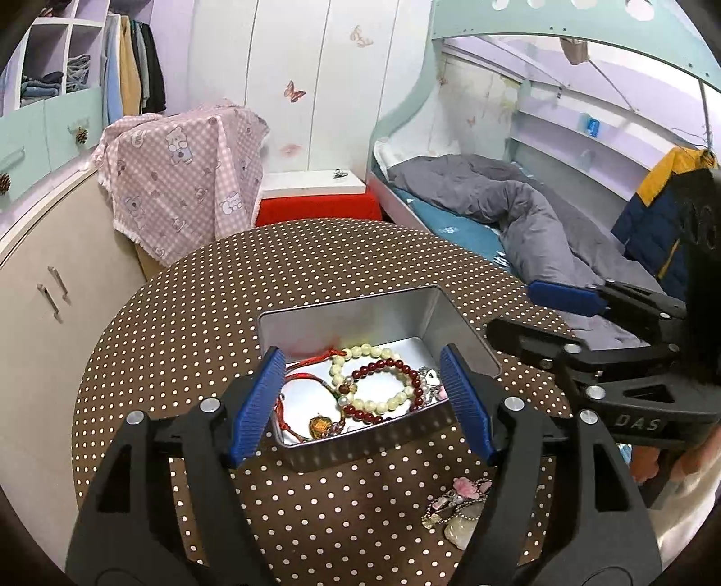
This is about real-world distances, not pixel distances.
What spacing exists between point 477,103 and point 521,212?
3.726 ft

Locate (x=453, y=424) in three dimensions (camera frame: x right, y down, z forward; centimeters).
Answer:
(7.2, 11.4, 19.0)

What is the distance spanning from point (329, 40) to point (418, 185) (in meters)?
0.966

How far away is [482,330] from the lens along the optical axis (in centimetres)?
27.2

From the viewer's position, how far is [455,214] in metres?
1.183

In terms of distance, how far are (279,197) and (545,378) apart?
1336 millimetres

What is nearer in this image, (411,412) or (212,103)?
(411,412)

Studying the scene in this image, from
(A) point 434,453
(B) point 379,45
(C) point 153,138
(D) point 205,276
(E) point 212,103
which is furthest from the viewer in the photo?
(B) point 379,45

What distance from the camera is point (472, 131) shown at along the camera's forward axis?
166.7 centimetres

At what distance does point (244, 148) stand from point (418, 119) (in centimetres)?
109.5

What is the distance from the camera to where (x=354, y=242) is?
0.373 meters

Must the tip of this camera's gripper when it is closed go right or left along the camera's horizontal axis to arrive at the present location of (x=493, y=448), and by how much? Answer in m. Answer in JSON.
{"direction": "right", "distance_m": 0.036}

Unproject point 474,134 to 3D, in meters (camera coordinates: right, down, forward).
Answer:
(0.806, -1.040, 1.681)

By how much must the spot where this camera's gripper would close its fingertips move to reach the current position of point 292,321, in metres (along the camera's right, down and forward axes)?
(-0.048, -0.006, 0.056)

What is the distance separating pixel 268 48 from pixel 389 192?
3.466 feet

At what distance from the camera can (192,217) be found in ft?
2.629

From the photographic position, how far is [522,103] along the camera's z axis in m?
1.552

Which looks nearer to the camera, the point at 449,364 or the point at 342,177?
the point at 449,364

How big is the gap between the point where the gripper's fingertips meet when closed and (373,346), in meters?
0.112

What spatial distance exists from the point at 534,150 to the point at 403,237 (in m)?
1.922

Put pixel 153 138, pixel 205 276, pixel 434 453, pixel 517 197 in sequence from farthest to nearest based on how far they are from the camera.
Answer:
pixel 517 197
pixel 153 138
pixel 205 276
pixel 434 453

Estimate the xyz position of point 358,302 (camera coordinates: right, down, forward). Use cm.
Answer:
(-0.3, 1.6, 19.7)

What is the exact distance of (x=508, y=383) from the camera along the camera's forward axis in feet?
0.727

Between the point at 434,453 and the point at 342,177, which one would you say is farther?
the point at 342,177

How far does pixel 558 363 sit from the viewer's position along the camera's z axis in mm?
91

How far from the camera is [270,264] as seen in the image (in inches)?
12.63

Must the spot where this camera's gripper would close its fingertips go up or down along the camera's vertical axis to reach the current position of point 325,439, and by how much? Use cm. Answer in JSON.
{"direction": "down", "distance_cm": 4.0}
